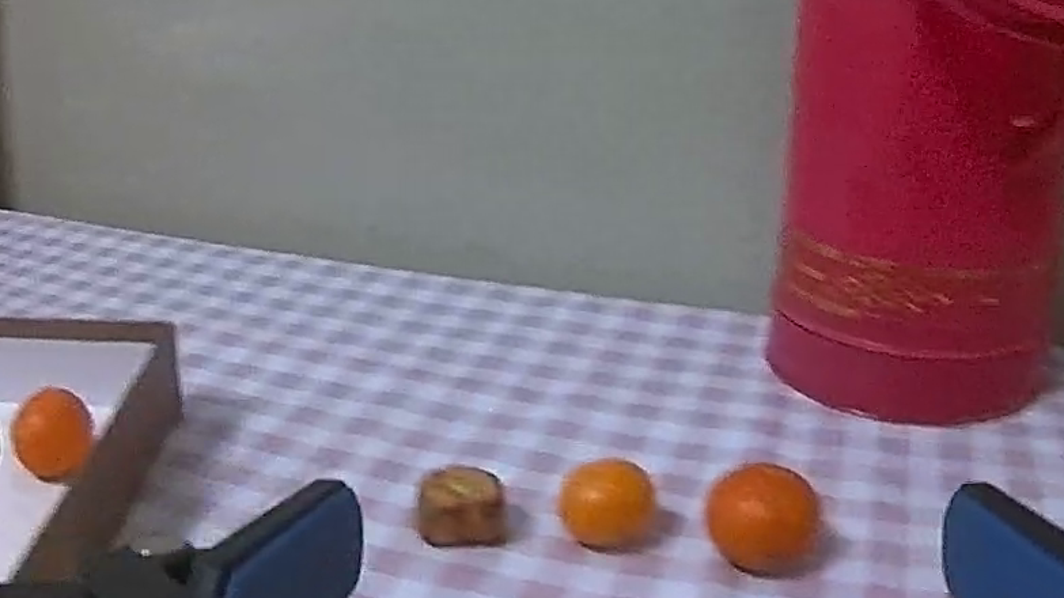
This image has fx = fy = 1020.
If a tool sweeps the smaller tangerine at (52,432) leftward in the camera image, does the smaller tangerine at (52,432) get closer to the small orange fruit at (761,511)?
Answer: no
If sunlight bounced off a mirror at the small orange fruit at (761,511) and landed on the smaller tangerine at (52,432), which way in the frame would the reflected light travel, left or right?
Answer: left
